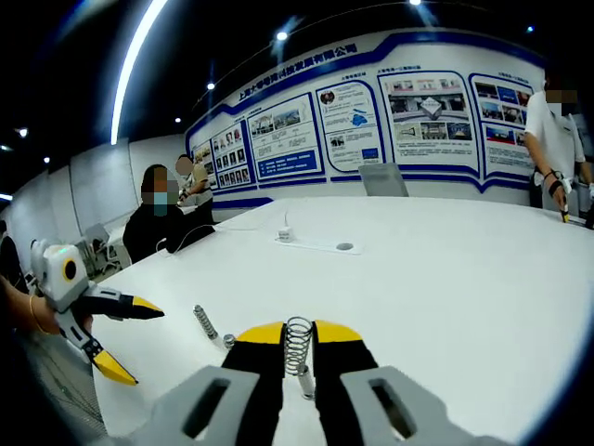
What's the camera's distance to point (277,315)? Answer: about 27.5cm
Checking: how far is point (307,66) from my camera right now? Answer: about 181.4cm
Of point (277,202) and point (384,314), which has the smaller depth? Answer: point (384,314)
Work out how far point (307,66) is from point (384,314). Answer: about 268.0cm
